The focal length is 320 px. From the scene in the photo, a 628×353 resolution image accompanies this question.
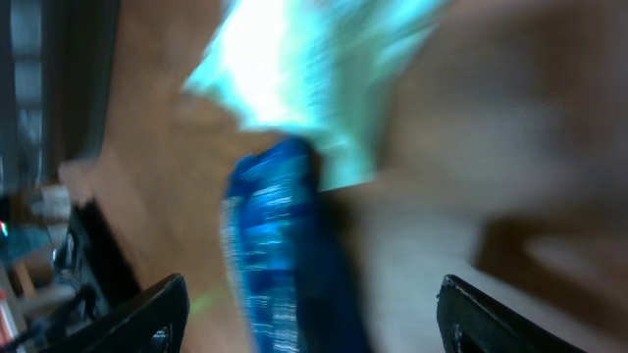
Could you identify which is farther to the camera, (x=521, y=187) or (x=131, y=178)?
(x=131, y=178)

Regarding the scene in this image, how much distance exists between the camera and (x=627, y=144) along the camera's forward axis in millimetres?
78

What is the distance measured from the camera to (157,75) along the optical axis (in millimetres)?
208

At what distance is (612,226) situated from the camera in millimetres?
82

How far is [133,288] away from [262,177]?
0.24m

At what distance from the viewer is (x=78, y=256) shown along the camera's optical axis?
0.967 ft

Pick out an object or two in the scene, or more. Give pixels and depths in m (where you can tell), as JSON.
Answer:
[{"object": "blue wrapper", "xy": [280, 256], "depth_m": 0.116}, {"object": "teal packet", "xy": [293, 68]}]

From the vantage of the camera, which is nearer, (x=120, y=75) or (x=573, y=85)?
(x=573, y=85)

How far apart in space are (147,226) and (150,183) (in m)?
0.04

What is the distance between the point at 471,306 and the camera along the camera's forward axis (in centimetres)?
7.5

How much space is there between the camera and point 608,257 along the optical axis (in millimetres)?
84

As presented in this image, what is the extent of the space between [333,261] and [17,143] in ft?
0.81

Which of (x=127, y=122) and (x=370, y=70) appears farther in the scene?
(x=127, y=122)

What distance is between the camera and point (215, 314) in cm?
21.4

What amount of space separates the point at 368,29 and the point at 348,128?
3.5cm

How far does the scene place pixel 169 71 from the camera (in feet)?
0.65

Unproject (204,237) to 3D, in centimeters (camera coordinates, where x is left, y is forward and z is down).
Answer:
(6.9, 20.5, 4.1)

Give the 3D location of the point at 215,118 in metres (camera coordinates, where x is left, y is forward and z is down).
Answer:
(0.053, 0.178, -0.032)
